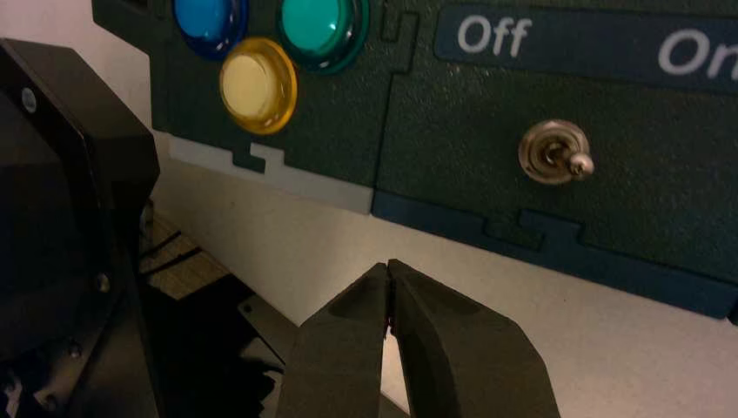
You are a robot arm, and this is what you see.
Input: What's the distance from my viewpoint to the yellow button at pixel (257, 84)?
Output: around 123 millimetres
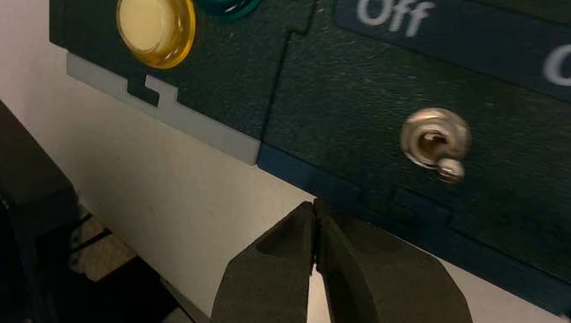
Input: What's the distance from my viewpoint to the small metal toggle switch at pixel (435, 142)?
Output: around 95 millimetres
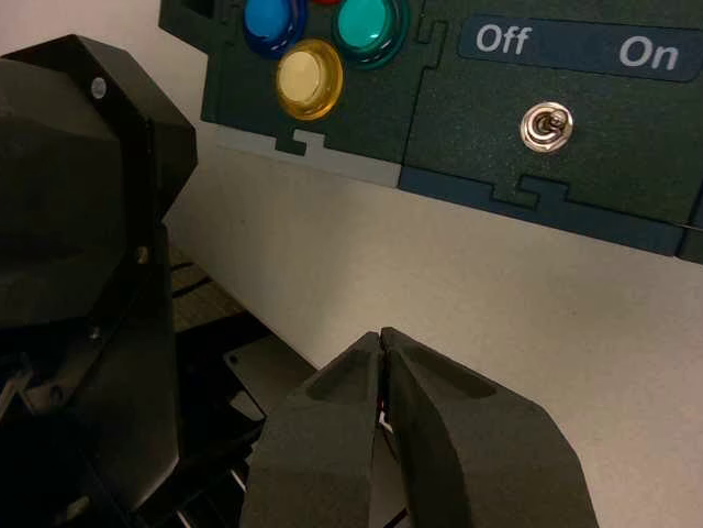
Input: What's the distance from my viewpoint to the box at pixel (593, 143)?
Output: around 152 millimetres
